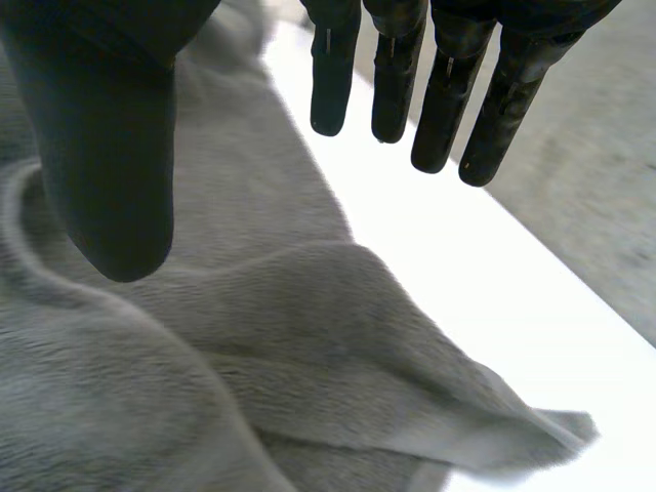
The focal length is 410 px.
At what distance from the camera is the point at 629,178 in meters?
0.544

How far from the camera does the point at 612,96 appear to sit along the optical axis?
1.793 ft

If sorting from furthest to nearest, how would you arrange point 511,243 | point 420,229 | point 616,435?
point 511,243
point 420,229
point 616,435

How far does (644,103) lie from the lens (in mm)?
524

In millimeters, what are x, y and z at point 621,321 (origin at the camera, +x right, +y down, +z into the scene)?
(399, 106, 537)

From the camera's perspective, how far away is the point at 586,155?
576 millimetres

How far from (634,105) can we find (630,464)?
44.6 centimetres

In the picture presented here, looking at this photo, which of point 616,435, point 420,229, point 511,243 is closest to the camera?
point 616,435

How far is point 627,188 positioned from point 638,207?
2.9 centimetres

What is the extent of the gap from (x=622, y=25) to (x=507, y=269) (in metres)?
0.364

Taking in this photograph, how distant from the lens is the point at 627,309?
56.3 centimetres

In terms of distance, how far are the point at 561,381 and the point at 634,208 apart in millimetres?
311

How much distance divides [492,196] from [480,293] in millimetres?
303

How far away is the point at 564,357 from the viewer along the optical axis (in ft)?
1.363

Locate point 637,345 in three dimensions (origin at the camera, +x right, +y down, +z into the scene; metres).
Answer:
(0.395, 0.131, 0.505)

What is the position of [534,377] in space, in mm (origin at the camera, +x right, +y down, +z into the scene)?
(194, 125, 370)

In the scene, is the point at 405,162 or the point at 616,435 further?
the point at 405,162

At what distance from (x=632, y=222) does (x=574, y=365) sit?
0.263 m

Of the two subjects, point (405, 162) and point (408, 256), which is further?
point (405, 162)

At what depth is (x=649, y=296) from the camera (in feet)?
1.788

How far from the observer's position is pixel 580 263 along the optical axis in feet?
1.957

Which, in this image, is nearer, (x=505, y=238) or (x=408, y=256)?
(x=408, y=256)

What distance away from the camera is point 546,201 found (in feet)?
2.034
